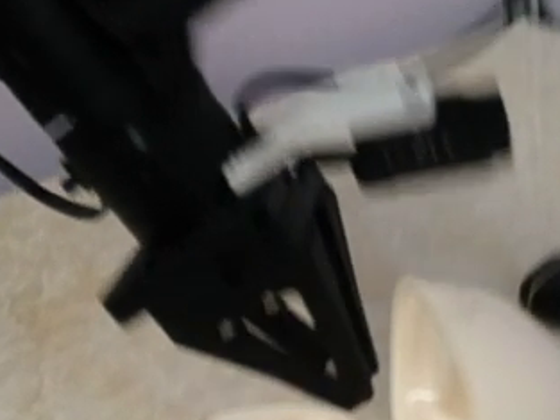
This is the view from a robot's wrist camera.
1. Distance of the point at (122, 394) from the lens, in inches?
20.6 inches
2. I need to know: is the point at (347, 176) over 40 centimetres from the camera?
Yes
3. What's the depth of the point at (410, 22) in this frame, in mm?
956 millimetres
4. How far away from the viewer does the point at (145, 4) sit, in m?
0.269 metres
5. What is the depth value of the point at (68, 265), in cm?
66.4 centimetres
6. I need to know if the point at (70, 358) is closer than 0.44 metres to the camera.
No
